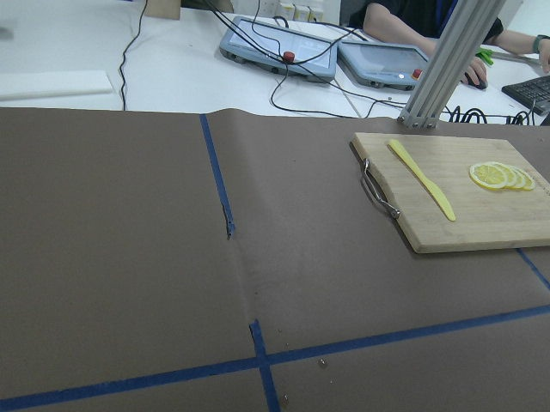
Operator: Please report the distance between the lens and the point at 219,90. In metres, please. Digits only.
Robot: 0.894
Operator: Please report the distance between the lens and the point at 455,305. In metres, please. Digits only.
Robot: 0.467
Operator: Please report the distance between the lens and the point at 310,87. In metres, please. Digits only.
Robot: 0.986
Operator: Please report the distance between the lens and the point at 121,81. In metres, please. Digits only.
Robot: 0.840
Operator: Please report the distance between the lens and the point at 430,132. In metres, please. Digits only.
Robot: 0.771
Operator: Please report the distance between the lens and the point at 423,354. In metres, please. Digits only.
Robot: 0.403
